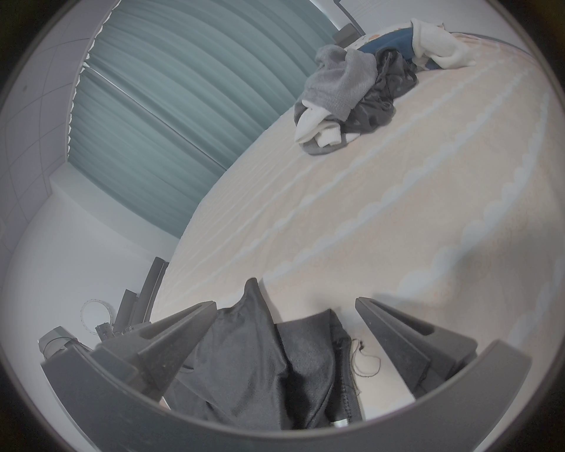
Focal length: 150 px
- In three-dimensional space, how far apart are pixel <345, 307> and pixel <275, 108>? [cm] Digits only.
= 148.1
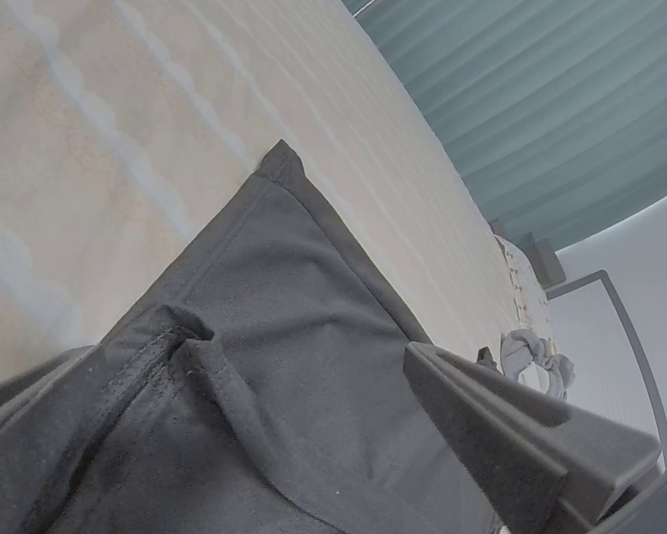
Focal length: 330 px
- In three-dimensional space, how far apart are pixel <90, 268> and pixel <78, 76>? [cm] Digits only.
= 10.3
